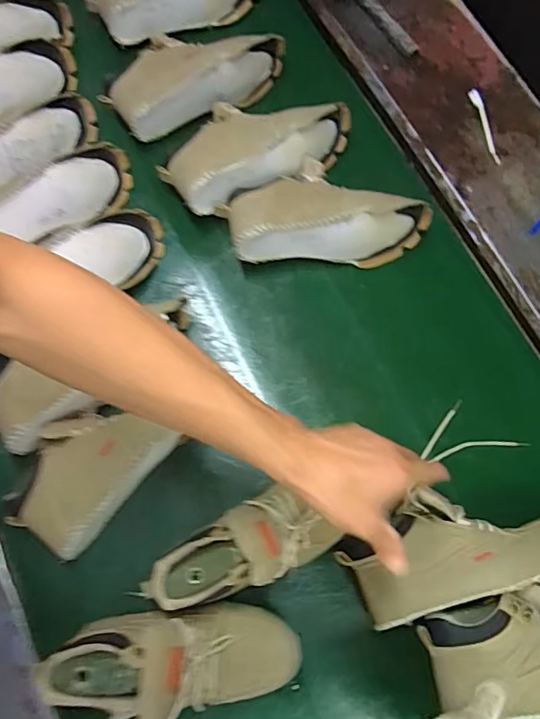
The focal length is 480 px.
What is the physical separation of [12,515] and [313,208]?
0.578 meters

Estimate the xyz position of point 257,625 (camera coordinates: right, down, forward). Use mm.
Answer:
(-14, 320, 576)

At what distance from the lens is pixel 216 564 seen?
535 mm

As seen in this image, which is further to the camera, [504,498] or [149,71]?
[149,71]

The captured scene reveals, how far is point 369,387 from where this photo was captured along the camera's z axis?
69.4cm

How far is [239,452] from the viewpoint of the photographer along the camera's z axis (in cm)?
37.1

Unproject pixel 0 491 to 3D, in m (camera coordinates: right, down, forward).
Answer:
(-0.352, 0.173, 0.625)

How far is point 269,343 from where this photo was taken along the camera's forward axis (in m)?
0.725

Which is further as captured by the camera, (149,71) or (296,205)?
(149,71)

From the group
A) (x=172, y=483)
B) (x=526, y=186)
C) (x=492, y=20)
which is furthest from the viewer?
(x=492, y=20)

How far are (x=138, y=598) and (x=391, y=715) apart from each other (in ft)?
1.120

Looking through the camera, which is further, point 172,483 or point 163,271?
point 163,271

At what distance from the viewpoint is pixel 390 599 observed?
1.821 ft

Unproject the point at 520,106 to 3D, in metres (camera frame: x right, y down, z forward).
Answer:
(0.399, -0.404, 0.765)

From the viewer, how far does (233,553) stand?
0.535 meters

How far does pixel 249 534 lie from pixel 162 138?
65.6 cm

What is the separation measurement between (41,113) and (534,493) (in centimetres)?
91.1

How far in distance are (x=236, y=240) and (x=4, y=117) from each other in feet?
1.360

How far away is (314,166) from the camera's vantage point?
738 millimetres

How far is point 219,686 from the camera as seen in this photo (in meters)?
0.539

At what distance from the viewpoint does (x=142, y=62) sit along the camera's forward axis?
79.4 centimetres

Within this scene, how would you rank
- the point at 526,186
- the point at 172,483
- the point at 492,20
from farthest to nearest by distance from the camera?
the point at 492,20 > the point at 526,186 > the point at 172,483

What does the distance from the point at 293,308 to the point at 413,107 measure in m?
0.400
